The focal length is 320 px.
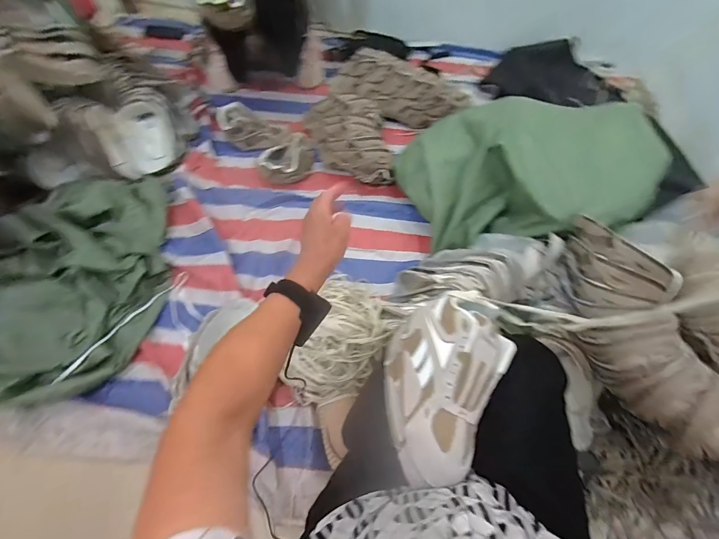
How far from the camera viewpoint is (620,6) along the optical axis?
1468 millimetres

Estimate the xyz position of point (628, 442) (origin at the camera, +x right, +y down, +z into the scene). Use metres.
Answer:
(0.622, 0.401, 0.746)

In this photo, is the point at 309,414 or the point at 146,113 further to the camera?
the point at 146,113

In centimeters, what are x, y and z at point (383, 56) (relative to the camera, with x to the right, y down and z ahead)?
(9.4, -81.7, 123.7)

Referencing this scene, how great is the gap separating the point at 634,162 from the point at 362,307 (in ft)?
2.499

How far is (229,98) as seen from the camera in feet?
4.100

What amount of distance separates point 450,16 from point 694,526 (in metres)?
2.527

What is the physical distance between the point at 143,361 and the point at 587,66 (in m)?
2.071

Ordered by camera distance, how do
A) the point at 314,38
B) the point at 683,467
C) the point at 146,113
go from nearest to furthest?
the point at 683,467 → the point at 146,113 → the point at 314,38

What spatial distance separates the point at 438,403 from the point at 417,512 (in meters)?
0.117

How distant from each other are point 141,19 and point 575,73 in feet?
6.277

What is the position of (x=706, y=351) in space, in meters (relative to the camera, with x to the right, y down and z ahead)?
(0.675, 0.160, 0.626)

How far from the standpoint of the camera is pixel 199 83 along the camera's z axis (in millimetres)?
1281

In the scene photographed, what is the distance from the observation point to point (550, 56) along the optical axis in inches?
53.49

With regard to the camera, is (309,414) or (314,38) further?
(314,38)

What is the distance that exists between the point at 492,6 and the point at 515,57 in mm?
943

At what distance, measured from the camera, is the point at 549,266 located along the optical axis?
0.832 m

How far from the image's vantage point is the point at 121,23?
54.48 inches

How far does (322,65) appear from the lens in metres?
1.328

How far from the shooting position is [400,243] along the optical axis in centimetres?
102.9

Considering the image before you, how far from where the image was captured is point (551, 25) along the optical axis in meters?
1.732

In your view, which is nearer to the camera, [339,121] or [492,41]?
[339,121]

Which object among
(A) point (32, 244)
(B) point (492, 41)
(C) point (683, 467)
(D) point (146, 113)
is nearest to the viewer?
(C) point (683, 467)
